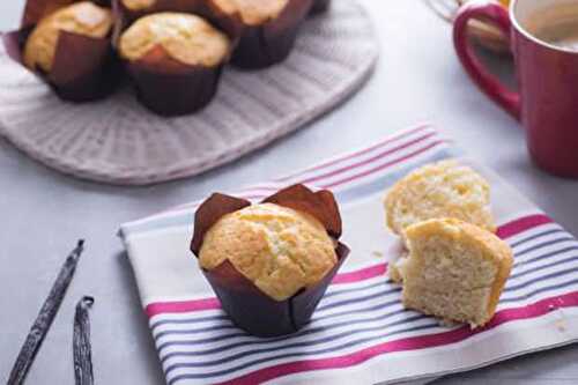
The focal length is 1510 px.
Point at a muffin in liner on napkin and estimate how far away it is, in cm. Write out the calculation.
Location: (269, 256)
Opposite edges: (209, 281), (340, 227)
Size in pixels = √((340 - 209)² + (281 - 227)²) = 142 px
Actual size ≈ 7.0 cm
Distance from the camera = focal length · actual size / size in pixels = 1510 · 7.0 / 142 = 74.4 cm
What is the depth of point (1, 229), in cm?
85.4
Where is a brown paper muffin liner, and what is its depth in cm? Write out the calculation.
Location: (244, 289)
Opposite edges: (250, 333), (289, 187)
Size in pixels = √((289 - 250)² + (333 - 187)²) = 151 px
Actual size ≈ 7.5 cm
Distance from the camera = focal length · actual size / size in pixels = 1510 · 7.5 / 151 = 75.0 cm
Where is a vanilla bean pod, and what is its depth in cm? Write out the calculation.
Location: (45, 318)
Opposite edges: (13, 384), (82, 241)
Size in pixels = √((82 - 13)² + (384 - 241)²) = 159 px
Actual size ≈ 8.3 cm
Distance from the camera = focal length · actual size / size in pixels = 1510 · 8.3 / 159 = 78.8 cm
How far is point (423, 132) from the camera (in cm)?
88.0
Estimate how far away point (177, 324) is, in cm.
77.0
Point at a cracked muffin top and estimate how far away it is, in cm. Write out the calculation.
Location: (271, 249)
Opposite edges: (205, 237), (336, 259)
Size in pixels = √((336 - 205)² + (259 - 237)²) = 133 px
Actual size ≈ 6.6 cm
Distance from the camera = focal length · actual size / size in pixels = 1510 · 6.6 / 133 = 74.9 cm
